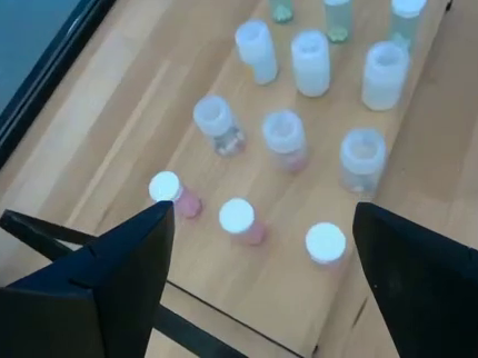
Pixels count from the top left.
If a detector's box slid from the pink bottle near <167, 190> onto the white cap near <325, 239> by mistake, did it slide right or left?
right
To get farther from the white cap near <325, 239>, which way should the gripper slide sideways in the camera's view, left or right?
left
